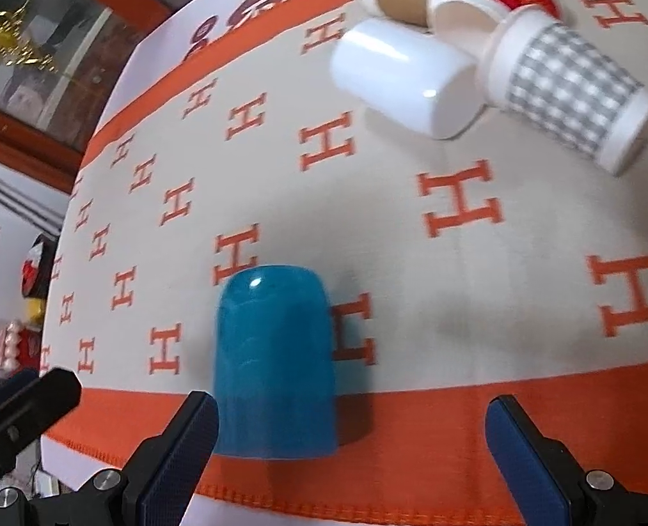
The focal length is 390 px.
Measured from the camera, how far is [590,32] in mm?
209

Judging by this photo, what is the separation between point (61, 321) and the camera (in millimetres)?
486

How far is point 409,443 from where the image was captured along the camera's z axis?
0.196m

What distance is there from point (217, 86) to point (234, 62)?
0.038 meters

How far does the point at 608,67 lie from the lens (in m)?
0.141

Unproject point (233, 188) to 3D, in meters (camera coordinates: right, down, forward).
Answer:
(-0.081, -0.068, 0.343)

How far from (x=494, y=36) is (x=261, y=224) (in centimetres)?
21.6

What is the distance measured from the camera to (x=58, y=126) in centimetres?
112.7

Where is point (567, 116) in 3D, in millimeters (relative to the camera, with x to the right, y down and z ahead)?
(120, -78, 161)

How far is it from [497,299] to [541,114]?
10.4cm

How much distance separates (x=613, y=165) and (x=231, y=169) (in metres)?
0.308

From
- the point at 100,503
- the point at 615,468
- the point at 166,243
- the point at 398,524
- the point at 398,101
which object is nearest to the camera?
the point at 100,503

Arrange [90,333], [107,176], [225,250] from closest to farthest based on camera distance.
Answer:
1. [225,250]
2. [90,333]
3. [107,176]

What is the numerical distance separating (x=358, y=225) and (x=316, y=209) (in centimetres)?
3.9

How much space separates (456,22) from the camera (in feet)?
0.669

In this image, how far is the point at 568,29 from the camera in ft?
0.511

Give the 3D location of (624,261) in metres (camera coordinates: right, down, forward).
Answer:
(0.158, -0.005, 0.164)

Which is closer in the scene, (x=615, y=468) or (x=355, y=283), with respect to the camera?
(x=615, y=468)

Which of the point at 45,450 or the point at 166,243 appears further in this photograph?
the point at 45,450

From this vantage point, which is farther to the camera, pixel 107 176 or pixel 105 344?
pixel 107 176

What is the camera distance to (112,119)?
0.624m

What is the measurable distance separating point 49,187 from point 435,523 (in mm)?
1608

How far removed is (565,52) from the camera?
15.0cm
